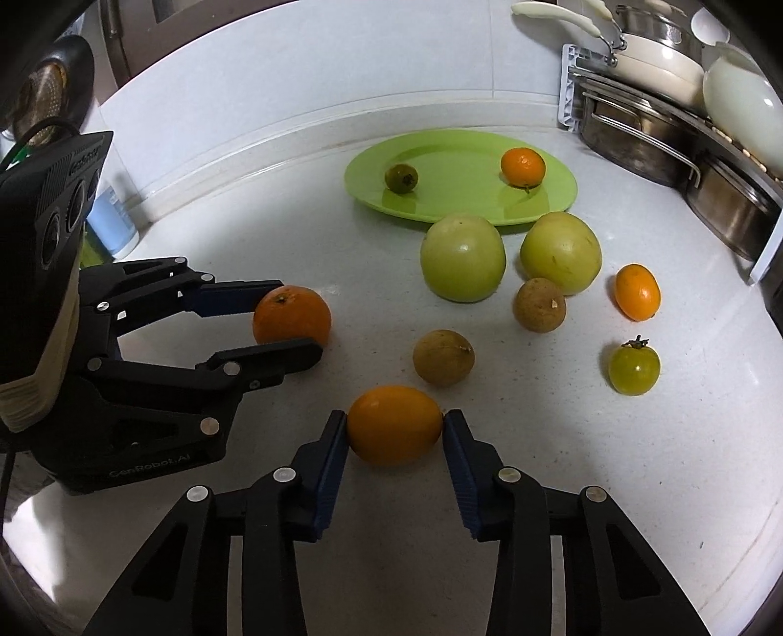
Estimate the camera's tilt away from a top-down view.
39°.

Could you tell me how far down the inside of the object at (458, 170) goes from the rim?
1.5 cm.

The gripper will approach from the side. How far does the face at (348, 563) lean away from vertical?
90°.

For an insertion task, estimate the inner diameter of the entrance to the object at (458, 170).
19.6 cm.

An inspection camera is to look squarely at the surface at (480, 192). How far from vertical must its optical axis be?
0°.

